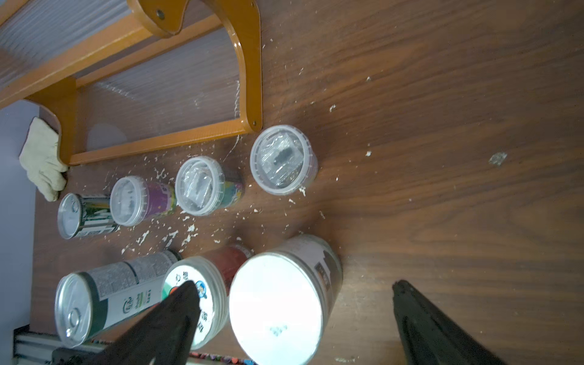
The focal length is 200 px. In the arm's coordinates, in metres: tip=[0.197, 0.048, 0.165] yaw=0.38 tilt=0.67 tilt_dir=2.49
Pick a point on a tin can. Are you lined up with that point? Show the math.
Tin can: pixel (84, 216)
Spot straight below the gripper: (344, 236)
Offset right in the image: about -0.437 m
Offset up in the image: about 0.010 m
Image right, in the arm's axes = (cos(yaw), sin(yaw)) = (cos(0.38), sin(0.38)) = (0.929, 0.371)
Image up, in the arm's axes = (-sin(yaw), cos(yaw)) = (-0.371, 0.929)
Move = offset right * image right + offset up * image up = -0.437 * (0.929, 0.371) + 0.010 * (-0.371, 0.929) = (-0.410, -0.153) m
Goal = tip + move = (0.197, 0.048) + (-0.410, -0.153) = (-0.213, -0.105) m
Distance to move = sqrt((-0.410)^2 + (-0.153)^2) = 0.438 m
Lined up (within 0.02 m)? 0.438 >= 0.02, so no
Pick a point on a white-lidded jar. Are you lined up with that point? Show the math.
White-lidded jar: pixel (283, 158)
Spot straight below the gripper: (344, 236)
Offset right in the image: about -0.053 m
Offset up in the image: about 0.080 m
Image right, in the arm's axes = (cos(yaw), sin(yaw)) = (cos(0.38), sin(0.38)) = (0.929, 0.371)
Image up, in the arm's axes = (-sin(yaw), cos(yaw)) = (-0.371, 0.929)
Move = offset right * image right + offset up * image up = -0.053 * (0.929, 0.371) + 0.080 * (-0.371, 0.929) = (-0.079, 0.055) m
Goal = tip + move = (0.197, 0.048) + (-0.079, 0.055) = (0.118, 0.103) m
Distance to move = sqrt((-0.079)^2 + 0.055^2) = 0.096 m
Lined up (within 0.02 m)? 0.096 >= 0.02, so no
